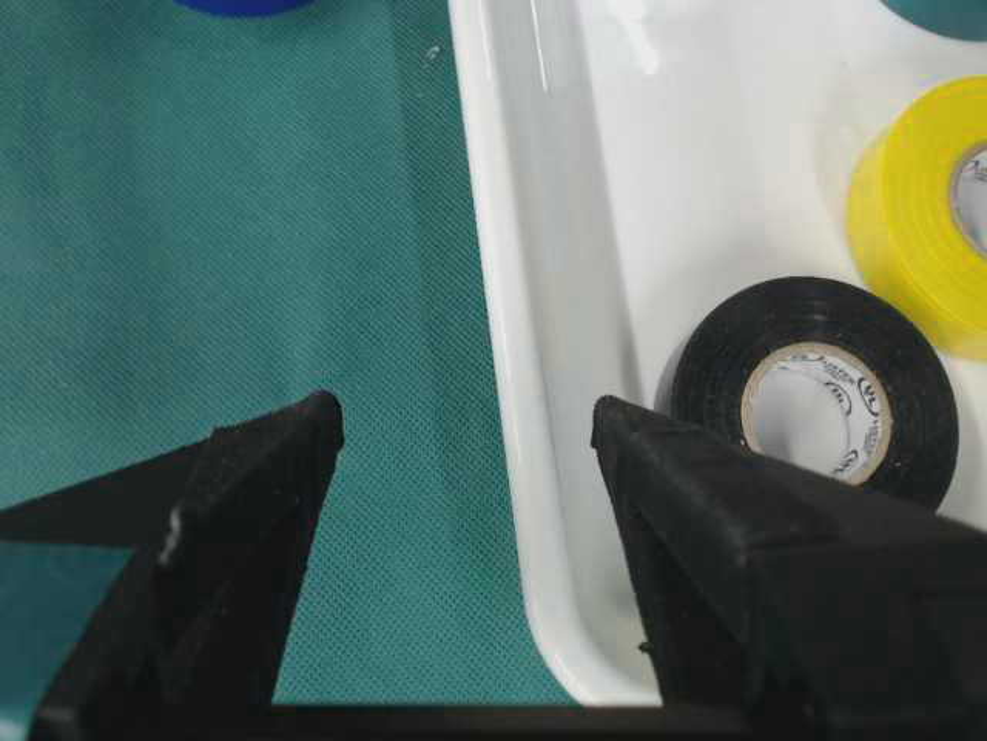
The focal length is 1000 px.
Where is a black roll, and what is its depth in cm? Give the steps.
Pixel: (804, 388)
Opposite edges: (695, 332), (957, 419)
Size in pixels = √((957 - 695)² + (419 - 332)²) = 276 px
Physical size ≈ 6.6 cm
Distance = focal length × physical size / size in pixels = 1000 × 6.6 / 276 = 23.9 cm
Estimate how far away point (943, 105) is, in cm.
26.2
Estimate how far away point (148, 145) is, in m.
0.265
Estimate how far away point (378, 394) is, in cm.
25.4
